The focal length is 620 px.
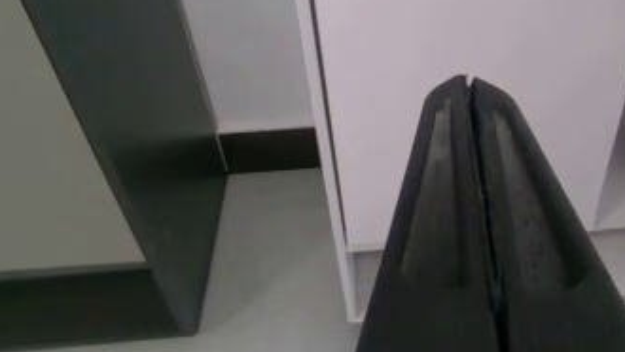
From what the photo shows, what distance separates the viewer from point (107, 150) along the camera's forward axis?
509 millimetres

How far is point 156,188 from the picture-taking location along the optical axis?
1.978ft

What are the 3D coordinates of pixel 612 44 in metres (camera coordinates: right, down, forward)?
(0.213, -0.093, 0.407)

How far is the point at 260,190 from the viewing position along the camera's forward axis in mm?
828

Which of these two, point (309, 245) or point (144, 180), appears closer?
point (144, 180)

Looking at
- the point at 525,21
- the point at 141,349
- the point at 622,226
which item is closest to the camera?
the point at 525,21

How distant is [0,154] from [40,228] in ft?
0.275

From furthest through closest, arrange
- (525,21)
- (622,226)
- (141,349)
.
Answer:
1. (141,349)
2. (622,226)
3. (525,21)

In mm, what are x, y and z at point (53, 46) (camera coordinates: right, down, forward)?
(-170, -88, 440)

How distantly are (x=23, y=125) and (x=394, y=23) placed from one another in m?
0.280

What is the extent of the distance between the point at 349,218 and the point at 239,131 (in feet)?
1.016

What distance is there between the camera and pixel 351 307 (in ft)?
2.129

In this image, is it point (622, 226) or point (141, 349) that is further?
point (141, 349)

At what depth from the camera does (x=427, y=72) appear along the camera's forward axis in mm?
434

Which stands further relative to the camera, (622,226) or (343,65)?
(622,226)

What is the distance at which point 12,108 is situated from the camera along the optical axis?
1.557 feet

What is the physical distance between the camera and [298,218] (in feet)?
2.571

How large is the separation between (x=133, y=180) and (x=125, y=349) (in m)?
0.225

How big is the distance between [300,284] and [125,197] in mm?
246

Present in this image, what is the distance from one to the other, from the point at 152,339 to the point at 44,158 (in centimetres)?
26.1

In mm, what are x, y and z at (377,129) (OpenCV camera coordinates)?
(51, -36, 475)

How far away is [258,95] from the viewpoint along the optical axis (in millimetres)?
777

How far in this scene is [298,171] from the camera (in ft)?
2.765
